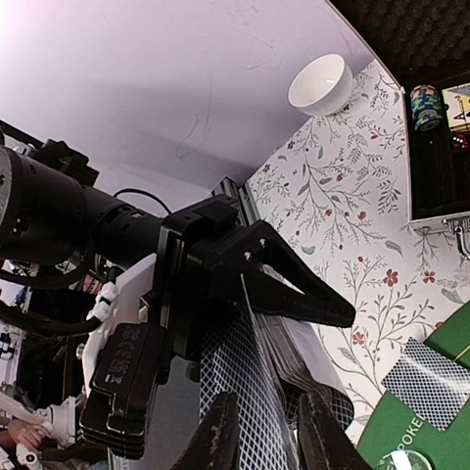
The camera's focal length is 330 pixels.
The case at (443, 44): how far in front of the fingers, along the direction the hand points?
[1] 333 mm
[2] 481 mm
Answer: 1
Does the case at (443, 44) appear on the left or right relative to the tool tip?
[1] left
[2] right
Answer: 2
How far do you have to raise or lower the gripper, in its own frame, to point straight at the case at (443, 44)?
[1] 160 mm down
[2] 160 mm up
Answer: 2
